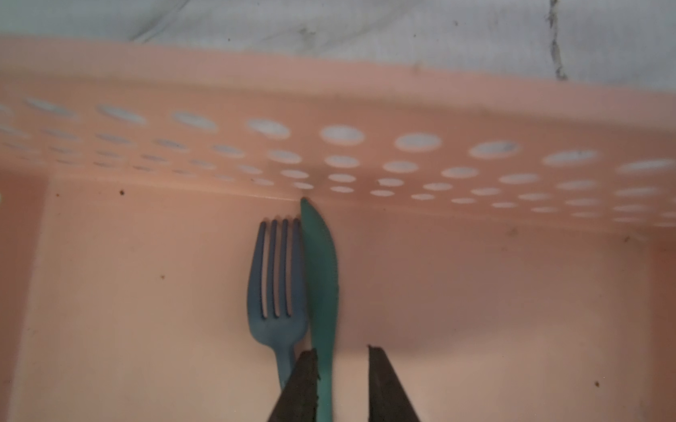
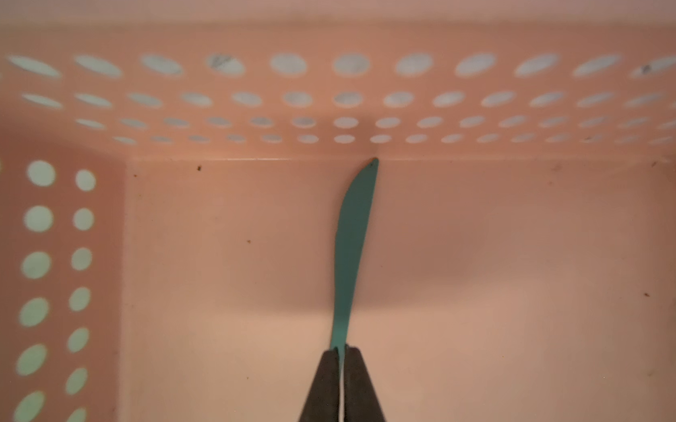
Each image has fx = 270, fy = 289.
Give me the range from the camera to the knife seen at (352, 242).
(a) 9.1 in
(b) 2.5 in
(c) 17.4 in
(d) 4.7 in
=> d
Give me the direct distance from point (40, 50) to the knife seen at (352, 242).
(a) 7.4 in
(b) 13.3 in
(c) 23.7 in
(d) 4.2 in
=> d
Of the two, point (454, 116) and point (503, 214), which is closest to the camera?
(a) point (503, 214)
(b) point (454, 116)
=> b
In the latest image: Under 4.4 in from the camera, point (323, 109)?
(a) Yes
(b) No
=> a
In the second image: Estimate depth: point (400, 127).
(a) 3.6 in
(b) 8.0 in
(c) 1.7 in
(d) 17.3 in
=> a
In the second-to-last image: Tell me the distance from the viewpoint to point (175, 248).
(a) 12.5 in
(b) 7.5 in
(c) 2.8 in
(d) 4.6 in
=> d
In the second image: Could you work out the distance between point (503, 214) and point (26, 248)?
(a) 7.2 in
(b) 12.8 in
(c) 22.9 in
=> a
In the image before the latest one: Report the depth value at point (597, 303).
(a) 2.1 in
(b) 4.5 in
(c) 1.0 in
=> b
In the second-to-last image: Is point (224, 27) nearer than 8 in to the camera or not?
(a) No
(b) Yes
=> b
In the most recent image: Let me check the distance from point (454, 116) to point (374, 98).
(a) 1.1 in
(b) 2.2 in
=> a
